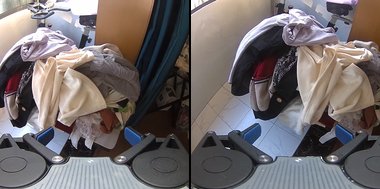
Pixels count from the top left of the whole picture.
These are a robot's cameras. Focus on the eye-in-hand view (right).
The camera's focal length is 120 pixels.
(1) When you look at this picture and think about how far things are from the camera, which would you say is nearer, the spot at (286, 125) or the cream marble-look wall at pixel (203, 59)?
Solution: spot at (286, 125)
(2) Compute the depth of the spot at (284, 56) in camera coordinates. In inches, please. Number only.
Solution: 20.7
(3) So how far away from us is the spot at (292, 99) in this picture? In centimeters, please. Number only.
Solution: 53.6
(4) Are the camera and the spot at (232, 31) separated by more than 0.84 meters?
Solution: Yes
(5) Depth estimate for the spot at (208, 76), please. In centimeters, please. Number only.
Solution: 110.0
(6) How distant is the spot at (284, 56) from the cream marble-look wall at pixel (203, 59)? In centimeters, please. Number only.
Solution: 97.7
